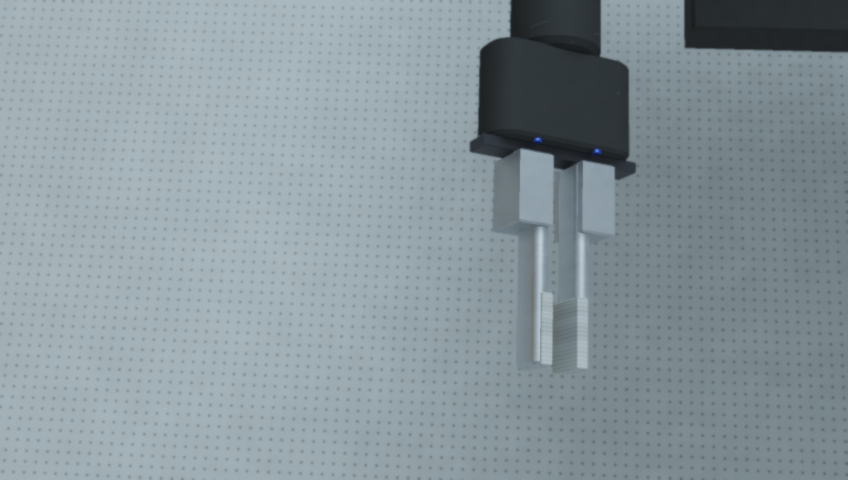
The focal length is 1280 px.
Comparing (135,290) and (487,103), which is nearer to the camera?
(487,103)

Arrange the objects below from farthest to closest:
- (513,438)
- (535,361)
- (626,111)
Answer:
(513,438) → (626,111) → (535,361)

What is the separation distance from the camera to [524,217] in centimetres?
60.3

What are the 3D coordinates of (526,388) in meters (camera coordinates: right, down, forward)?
(0.105, 0.152, 1.305)

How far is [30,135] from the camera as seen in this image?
139.9 centimetres

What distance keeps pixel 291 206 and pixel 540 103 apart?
77.5 centimetres

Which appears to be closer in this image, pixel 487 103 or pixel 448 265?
pixel 487 103

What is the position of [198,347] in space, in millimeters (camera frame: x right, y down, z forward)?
(-235, 112, 1330)

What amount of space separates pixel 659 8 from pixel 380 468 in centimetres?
58.6

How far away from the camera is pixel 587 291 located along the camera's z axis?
0.61 metres

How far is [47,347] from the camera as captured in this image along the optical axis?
4.385 feet

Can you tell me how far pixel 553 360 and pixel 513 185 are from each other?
0.09 m

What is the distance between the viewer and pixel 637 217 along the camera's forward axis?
1.35m

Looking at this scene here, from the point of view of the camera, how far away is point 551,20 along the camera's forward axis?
627 mm

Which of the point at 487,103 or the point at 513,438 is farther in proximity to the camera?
the point at 513,438

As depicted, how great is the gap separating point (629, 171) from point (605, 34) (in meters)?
0.79

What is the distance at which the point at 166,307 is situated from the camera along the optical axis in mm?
1343

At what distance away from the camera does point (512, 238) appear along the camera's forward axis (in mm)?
1347

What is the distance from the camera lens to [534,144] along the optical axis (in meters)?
0.62

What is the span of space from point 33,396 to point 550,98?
0.88 m

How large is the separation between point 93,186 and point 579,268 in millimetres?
882

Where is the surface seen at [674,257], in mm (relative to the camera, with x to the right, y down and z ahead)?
(262, 18, 1335)

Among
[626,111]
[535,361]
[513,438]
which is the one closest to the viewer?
[535,361]
